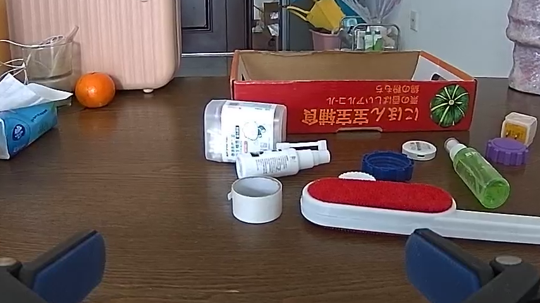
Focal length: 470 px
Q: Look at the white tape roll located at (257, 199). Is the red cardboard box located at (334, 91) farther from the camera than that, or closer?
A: farther
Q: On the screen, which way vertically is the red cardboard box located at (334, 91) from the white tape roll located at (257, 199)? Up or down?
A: up
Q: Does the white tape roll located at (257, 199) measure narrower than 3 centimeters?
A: nope
